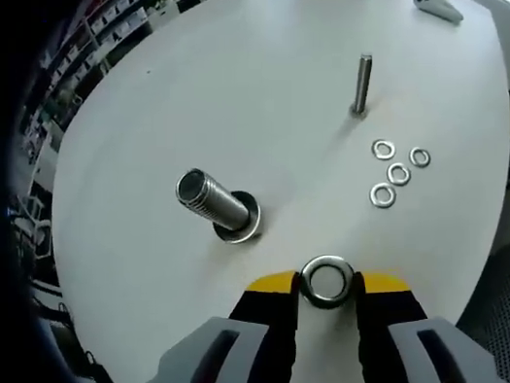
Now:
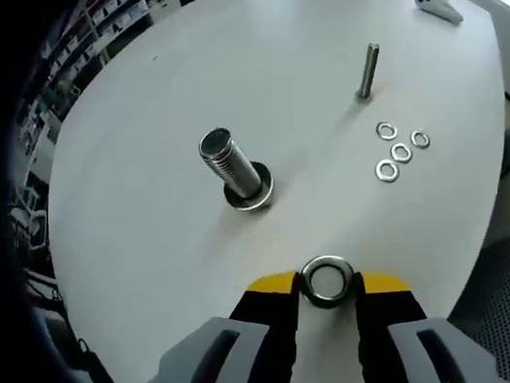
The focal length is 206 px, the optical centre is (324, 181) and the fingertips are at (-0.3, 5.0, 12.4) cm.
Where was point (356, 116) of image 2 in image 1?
[350, 131]
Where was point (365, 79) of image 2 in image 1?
[359, 93]
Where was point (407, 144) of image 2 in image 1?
[405, 163]
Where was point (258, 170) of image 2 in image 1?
[244, 201]
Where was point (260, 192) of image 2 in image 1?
[249, 223]
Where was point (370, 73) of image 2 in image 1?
[364, 86]
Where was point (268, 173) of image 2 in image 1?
[255, 202]
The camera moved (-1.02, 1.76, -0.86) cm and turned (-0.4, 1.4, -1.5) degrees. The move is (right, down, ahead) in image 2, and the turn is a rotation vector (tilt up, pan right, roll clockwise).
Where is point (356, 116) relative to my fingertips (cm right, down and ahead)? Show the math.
Match in image 1: (350, 131)
Lens distortion: too large to triangulate
Depth: about 17.7 cm
Right of the camera: about 2.8 cm
Down from the camera: about -5.9 cm
From the fingertips = (right, down, depth) - fingertips = (2.8, -5.9, 17.7) - (-0.3, 5.0, 12.4) = (3.1, -10.9, 5.3) cm
Would closing now pinch that exact spot? no
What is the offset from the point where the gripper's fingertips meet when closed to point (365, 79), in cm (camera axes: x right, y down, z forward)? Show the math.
Match in image 1: (359, 93)
Lens distortion: too large to triangulate
Depth: about 16.2 cm
Right of the camera: about 3.6 cm
Down from the camera: about -9.0 cm
From the fingertips = (right, down, depth) - fingertips = (3.6, -9.0, 16.2) - (-0.3, 5.0, 12.4) = (3.9, -14.0, 3.8) cm
Would closing now pinch that exact spot? no
